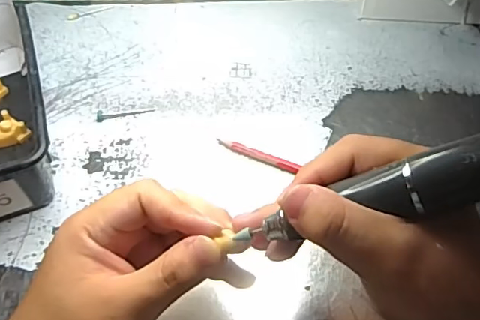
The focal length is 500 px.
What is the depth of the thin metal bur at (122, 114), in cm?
43.2
